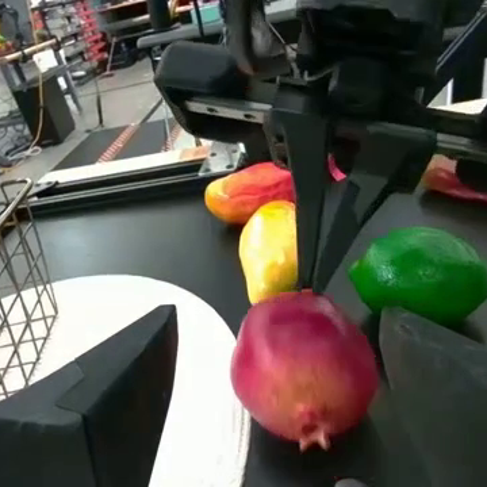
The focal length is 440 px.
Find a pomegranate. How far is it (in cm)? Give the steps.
Pixel: (305, 365)
Opposite edges: (244, 316), (358, 422)
Size in pixels = √((358 - 244)² + (422 - 316)²) = 156 px
Real size ≈ 7.4 cm
Distance from the camera = focal length · real size / size in pixels = 440 · 7.4 / 156 = 20.9 cm
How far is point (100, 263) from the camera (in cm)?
46.3
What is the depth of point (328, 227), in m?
0.204
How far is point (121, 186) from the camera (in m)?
0.598
